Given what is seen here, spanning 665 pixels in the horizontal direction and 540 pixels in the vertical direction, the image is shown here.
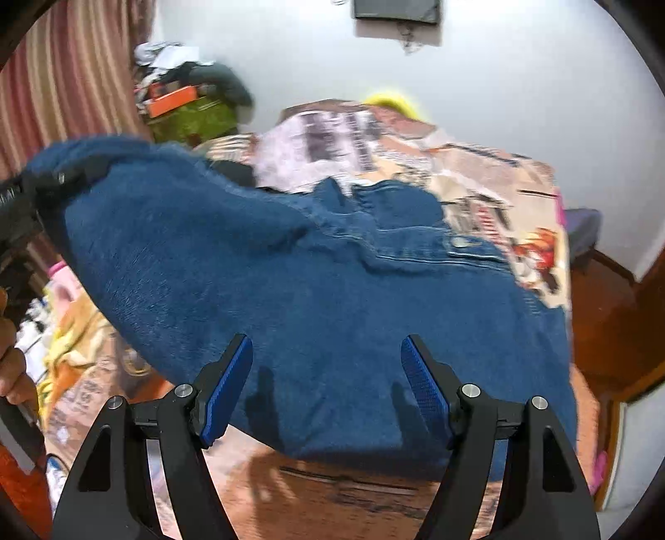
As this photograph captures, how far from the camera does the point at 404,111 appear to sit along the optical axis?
1.045 metres

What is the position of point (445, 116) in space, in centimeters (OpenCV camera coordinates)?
(60.0, -78.5, 98.2)

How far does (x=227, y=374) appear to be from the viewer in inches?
3.17

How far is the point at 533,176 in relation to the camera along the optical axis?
432mm

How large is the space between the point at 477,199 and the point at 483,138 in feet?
2.905

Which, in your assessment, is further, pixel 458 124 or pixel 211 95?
pixel 211 95

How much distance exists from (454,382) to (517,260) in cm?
41.9

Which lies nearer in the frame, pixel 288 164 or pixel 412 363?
pixel 412 363

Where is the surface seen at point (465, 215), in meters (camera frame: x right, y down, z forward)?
(0.258, -0.110, 0.409)

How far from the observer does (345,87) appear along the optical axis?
107.5 cm

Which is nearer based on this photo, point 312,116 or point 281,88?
point 312,116

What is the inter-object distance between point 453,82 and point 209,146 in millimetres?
1147

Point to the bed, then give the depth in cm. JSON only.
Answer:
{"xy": [478, 175], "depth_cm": 45.5}

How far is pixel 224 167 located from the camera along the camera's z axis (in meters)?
0.426

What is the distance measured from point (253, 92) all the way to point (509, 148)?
4.894ft

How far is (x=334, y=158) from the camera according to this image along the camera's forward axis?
1.619 feet

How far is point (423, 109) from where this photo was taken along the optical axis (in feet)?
3.312

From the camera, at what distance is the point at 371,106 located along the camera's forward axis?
1.858ft

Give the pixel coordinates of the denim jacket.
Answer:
(332, 290)
